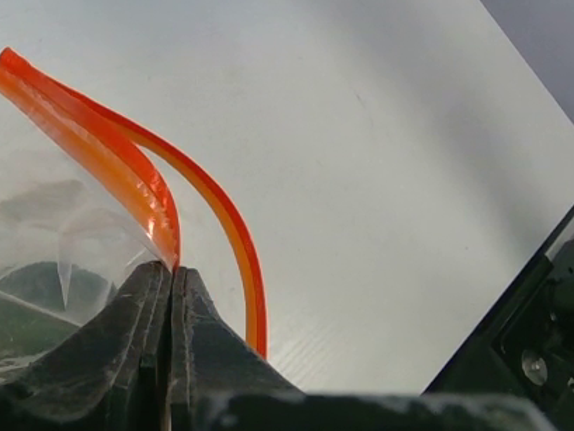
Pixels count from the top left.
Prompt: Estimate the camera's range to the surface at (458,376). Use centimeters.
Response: 48.9

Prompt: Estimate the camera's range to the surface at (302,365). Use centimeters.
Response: 41.3

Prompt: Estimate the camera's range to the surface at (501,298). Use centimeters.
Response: 55.9

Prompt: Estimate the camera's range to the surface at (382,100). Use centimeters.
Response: 57.4

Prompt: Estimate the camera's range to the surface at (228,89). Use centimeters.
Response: 47.2

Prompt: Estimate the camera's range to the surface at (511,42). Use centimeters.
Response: 75.8

